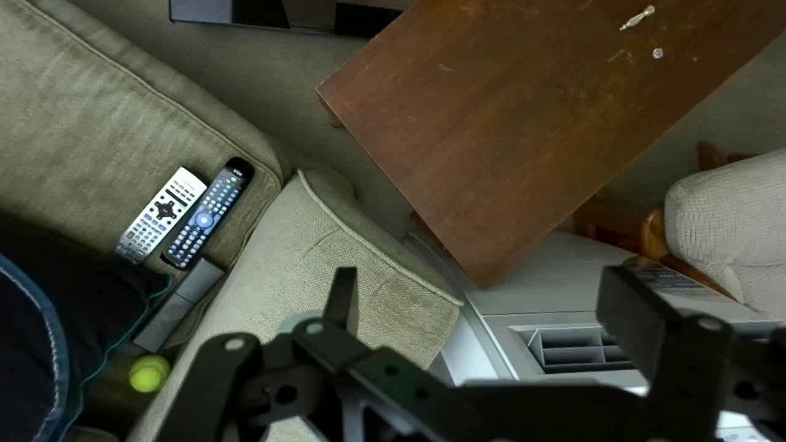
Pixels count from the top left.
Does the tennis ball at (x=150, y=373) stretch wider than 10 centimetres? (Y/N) N
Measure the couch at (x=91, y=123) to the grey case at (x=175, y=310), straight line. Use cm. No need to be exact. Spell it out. thirty-three centimetres
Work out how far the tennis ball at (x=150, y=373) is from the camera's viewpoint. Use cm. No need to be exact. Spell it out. seventy-six centimetres
